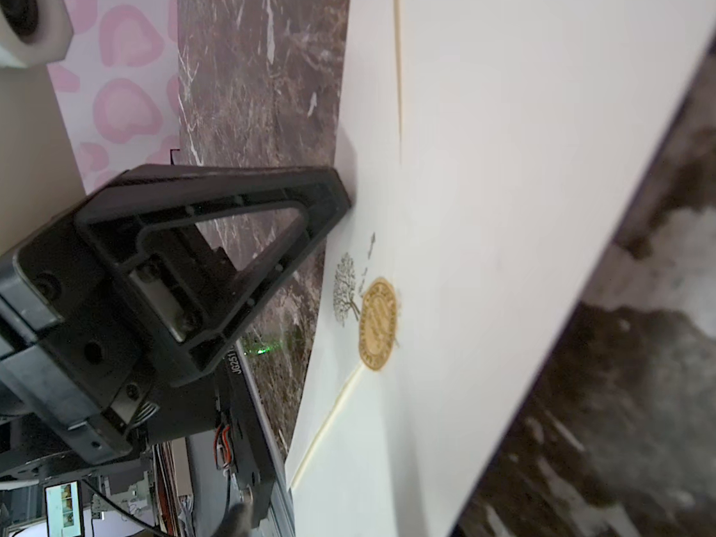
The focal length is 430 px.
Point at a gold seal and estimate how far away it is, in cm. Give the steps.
Position in the image: (377, 323)
Endpoints: (374, 370), (380, 278)
Span in pixels = √((380 - 374)² + (370 - 278)²) = 92 px
True span ≈ 2.9 cm
Distance from the camera = focal length × true span / span in pixels = 430 × 2.9 / 92 = 13.6 cm
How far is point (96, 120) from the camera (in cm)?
49.2
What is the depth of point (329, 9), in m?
0.147
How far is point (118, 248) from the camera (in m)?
0.134
